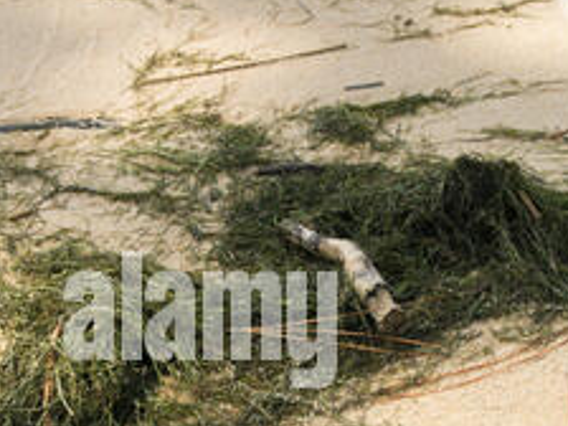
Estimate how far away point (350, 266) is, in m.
2.531
